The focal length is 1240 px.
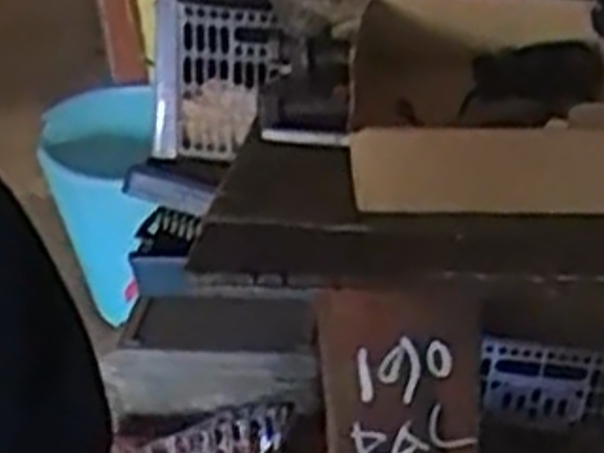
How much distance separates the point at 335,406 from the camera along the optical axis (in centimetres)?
96.6

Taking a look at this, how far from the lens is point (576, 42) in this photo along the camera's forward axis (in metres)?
1.077

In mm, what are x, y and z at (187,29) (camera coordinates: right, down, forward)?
(-132, -229, 1478)

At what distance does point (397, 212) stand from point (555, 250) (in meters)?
0.123

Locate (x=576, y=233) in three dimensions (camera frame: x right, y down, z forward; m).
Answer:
(0.200, 0.004, 0.893)

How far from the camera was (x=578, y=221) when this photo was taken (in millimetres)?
898

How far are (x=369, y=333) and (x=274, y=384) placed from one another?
57.5 cm

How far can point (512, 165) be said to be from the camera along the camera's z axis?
90.5 cm

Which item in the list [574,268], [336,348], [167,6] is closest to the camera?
[574,268]

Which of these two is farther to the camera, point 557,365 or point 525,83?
point 557,365

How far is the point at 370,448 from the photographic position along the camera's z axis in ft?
3.204

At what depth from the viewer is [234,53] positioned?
4.824 ft

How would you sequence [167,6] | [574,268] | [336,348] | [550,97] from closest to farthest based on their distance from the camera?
[574,268]
[336,348]
[550,97]
[167,6]

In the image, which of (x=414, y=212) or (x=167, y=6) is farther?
(x=167, y=6)

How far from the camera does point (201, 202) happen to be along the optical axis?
4.782 ft

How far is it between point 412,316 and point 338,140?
0.630 ft

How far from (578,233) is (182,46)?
28.71 inches

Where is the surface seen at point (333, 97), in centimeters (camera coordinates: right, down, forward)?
(2.6, -10.8, 104.6)

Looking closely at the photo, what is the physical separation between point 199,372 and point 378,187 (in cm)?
64.9

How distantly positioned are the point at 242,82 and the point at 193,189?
0.456 ft

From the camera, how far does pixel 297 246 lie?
88.3 centimetres

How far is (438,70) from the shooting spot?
107.0 centimetres

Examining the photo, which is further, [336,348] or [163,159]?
[163,159]
